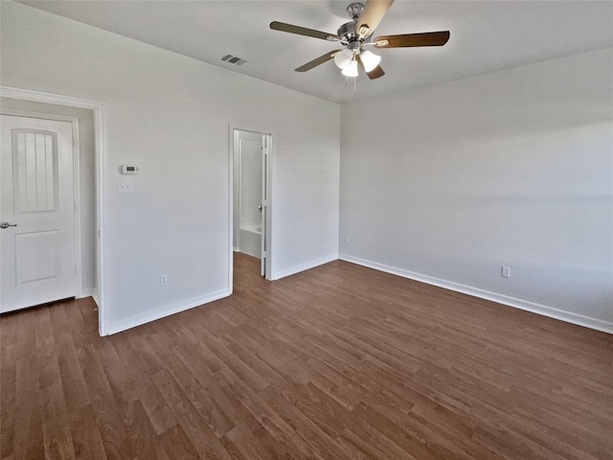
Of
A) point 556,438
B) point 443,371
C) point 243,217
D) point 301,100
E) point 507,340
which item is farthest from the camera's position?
point 243,217

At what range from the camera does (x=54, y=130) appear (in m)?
3.28

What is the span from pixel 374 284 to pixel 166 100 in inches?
136

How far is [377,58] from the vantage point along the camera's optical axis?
236 centimetres

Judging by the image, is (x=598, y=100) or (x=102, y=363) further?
(x=598, y=100)

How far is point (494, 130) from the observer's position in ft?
11.8

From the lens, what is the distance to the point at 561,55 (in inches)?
120

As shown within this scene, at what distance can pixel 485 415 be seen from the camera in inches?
76.5

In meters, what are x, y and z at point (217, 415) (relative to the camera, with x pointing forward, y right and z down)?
(1.92, -0.57, 1.19)

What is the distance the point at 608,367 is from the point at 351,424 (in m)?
2.28

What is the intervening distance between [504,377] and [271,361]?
1.84 metres

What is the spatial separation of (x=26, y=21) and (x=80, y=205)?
1.90m

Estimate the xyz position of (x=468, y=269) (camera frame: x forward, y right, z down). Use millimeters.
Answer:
(3975, 2157, 528)

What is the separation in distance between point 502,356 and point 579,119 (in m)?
2.52

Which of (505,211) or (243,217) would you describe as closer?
(505,211)

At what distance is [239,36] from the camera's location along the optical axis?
107 inches

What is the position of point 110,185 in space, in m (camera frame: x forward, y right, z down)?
(2.79, -1.83, -0.42)

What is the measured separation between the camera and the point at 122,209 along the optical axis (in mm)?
2873

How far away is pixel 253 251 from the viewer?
5.77 m

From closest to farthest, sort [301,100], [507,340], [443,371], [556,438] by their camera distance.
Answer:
[556,438] → [443,371] → [507,340] → [301,100]

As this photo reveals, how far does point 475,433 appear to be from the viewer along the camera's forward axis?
70.9 inches

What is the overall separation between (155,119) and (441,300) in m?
3.87

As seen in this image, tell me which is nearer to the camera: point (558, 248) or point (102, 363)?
point (102, 363)
